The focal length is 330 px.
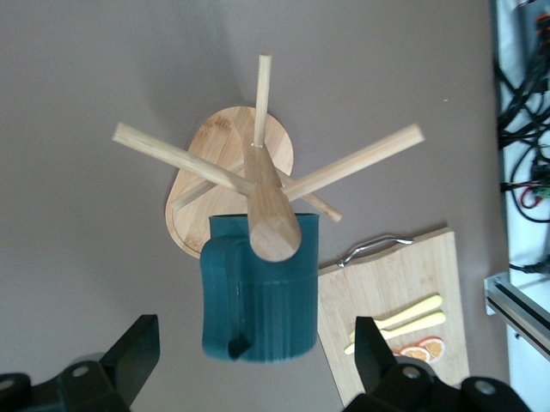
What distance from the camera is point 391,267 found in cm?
49.9

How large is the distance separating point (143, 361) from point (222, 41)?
35.2 centimetres

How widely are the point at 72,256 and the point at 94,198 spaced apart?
0.094 metres

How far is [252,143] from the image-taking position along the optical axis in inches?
12.12

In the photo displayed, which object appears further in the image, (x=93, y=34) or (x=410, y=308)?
(x=410, y=308)

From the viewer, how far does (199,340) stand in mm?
529

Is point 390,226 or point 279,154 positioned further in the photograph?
point 390,226

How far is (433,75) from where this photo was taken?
0.419m

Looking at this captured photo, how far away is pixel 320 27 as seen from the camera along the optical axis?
384mm

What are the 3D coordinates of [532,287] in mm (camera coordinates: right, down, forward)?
(444, 137, 576)

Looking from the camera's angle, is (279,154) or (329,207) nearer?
(329,207)

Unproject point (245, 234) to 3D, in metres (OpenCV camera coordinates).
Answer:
(-0.020, 0.015, 0.205)

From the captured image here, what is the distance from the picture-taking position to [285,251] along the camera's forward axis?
155 millimetres

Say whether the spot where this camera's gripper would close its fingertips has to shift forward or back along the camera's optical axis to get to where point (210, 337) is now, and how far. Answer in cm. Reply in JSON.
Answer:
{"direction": "forward", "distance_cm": 3.6}

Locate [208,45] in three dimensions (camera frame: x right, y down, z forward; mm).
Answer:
(-79, -188, 378)

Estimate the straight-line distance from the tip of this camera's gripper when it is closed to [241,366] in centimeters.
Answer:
44.7

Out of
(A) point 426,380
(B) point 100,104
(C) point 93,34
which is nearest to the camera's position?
(A) point 426,380

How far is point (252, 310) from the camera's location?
0.639ft

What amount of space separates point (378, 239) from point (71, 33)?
18.21 inches

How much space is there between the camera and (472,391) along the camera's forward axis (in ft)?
0.307

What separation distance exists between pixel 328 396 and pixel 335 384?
33 millimetres

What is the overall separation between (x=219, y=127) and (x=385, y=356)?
13.51 inches

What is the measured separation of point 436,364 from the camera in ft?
1.920

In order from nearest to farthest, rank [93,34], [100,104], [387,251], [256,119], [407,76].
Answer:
[256,119] < [93,34] < [100,104] < [407,76] < [387,251]

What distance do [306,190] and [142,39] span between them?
1.010 feet

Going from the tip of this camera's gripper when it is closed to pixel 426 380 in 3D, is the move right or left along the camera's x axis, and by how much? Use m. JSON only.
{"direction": "right", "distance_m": 0.056}

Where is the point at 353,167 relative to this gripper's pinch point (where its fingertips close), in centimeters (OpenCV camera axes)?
(4.9, -8.4, 0.5)
